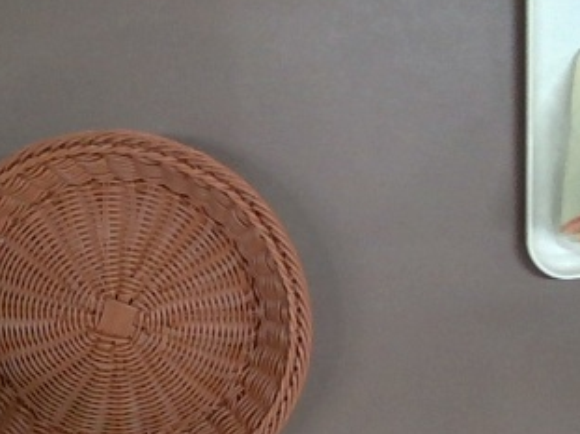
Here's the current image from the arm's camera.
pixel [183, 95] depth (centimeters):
55.4
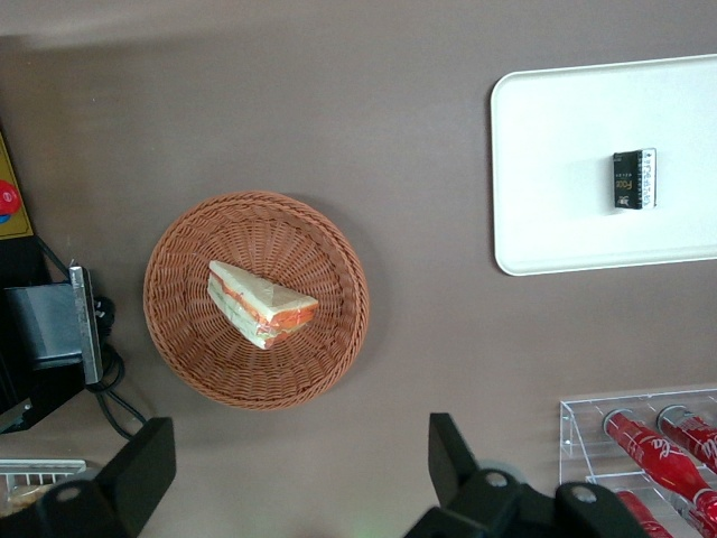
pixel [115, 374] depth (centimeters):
63.8
